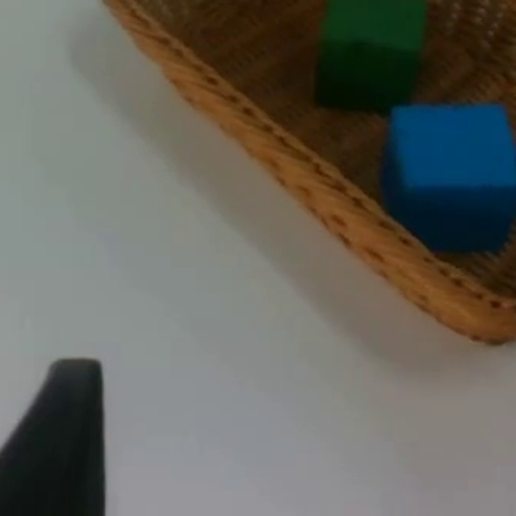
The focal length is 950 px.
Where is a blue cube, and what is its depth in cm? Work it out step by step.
Location: (453, 175)
Edge pixels: (451, 106), (455, 252)
Span in the image = sqrt((455 - 451)^2 + (252 - 106)^2) = 146 px
True span ≈ 6.8 cm
Depth = focal length * true span / span in the image = 950 * 6.8 / 146 = 44.2 cm
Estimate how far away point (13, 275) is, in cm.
47.3
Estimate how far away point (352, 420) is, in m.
0.41
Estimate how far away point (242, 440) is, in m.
0.41
